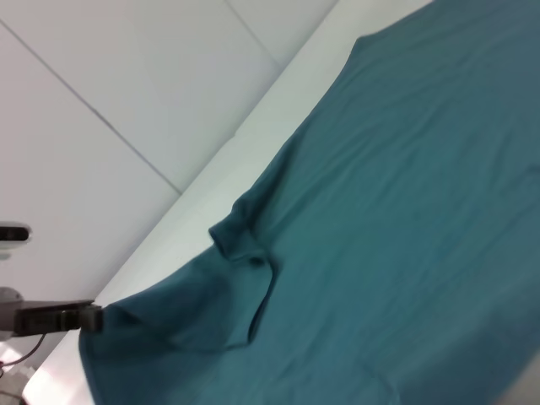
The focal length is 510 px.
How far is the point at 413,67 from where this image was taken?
0.638 metres

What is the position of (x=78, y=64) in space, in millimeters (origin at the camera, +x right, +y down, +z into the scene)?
(-357, -255, 938)

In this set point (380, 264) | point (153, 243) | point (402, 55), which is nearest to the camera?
point (380, 264)

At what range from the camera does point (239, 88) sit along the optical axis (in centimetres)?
112.3

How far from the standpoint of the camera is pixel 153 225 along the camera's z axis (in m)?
1.012

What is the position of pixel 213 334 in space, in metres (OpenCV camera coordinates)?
(-0.061, 0.131, 0.516)

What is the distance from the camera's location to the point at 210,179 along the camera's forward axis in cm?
95.3

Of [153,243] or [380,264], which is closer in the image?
[380,264]

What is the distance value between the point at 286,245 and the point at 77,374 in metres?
0.386

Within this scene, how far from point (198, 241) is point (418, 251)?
0.421m

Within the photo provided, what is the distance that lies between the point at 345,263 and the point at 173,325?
212mm

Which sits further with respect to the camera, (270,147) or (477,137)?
(270,147)

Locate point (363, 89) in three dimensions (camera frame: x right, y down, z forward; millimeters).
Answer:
(123, -160, 710)

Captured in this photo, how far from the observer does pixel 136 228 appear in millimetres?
992

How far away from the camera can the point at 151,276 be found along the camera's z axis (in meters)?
0.794

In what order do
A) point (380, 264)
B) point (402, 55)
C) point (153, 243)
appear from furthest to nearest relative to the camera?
point (153, 243), point (402, 55), point (380, 264)

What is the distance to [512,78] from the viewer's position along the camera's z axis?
18.40 inches

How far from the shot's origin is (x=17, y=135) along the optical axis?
0.881 m

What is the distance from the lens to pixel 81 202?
3.073ft

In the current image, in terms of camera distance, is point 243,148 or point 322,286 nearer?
point 322,286

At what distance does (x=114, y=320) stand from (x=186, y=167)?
0.551 metres

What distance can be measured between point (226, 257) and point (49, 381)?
1.258 ft

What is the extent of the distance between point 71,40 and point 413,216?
0.761 metres
